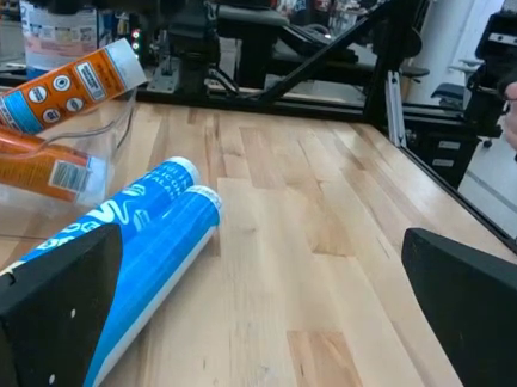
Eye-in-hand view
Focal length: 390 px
The off-center distance of the orange label located at 50,172 from the gripper centerline is 6.3 in left.
